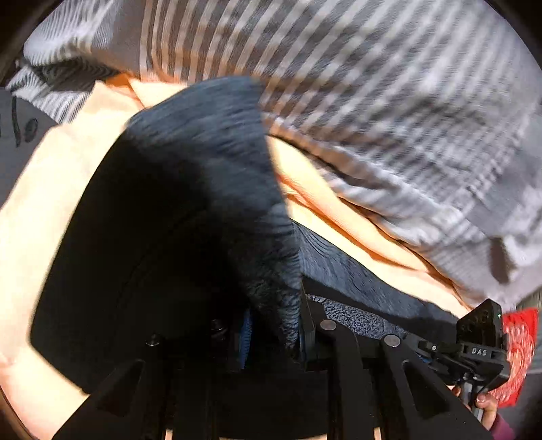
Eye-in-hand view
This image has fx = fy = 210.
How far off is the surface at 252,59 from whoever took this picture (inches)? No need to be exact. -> The depth is 4 inches.
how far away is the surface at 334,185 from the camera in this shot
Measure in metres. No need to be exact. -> The depth is 0.18 metres.
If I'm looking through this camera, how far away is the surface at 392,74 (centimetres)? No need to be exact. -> Depth: 9 centimetres.
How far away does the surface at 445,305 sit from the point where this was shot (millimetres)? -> I'd say 283 millimetres.
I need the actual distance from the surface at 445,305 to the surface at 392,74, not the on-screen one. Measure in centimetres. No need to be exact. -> Around 40 centimetres, point to point.
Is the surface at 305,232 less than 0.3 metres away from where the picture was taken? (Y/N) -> Y
